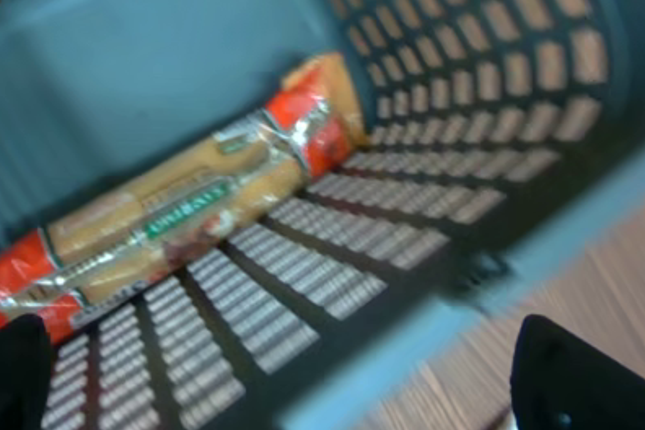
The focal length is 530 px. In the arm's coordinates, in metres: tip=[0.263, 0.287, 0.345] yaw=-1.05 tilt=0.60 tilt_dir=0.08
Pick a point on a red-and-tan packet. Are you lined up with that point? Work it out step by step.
Red-and-tan packet: pixel (173, 215)
Where the gripper would land if lowered straight down: (156, 238)
Gap right in the image ≈ 0.012 m
Gap up in the image ≈ 0.016 m
Image right, in the arm's axes = (cos(yaw), sin(yaw)) = (cos(-1.05), sin(-1.05)) = (0.498, -0.867)
Image up, in the arm's axes = (-sin(yaw), cos(yaw)) = (0.867, 0.498)
Move = gap right × image right + gap up × image up = 0.012 × (0.498, -0.867) + 0.016 × (0.867, 0.498) = (0.020, -0.002) m
Goal = tip + move = (0.263, 0.287) + (0.020, -0.002) = (0.283, 0.285) m
Length of the move = √(0.020² + (-0.002)²) = 0.02010 m
Lined up (within 0.02 m)? 0.02010 ≥ 0.02, so no
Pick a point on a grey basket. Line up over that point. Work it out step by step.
Grey basket: pixel (598, 75)
Where the gripper would land if lowered straight down: (156, 238)
Gap right in the image ≈ 0.204 m
Gap up in the image ≈ 0.092 m
Image right, in the arm's axes = (cos(yaw), sin(yaw)) = (cos(-1.05), sin(-1.05)) = (0.498, -0.867)
Image up, in the arm's axes = (-sin(yaw), cos(yaw)) = (0.867, 0.498)
Move = gap right × image right + gap up × image up = 0.204 × (0.498, -0.867) + 0.092 × (0.867, 0.498) = (0.181, -0.131) m
Goal = tip + move = (0.263, 0.287) + (0.181, -0.131) = (0.444, 0.156) m
Length of the move = √(0.181² + (-0.131)²) = 0.223 m
Lined up before the move (within 0.02 m)? 0.223 ≥ 0.02, so no
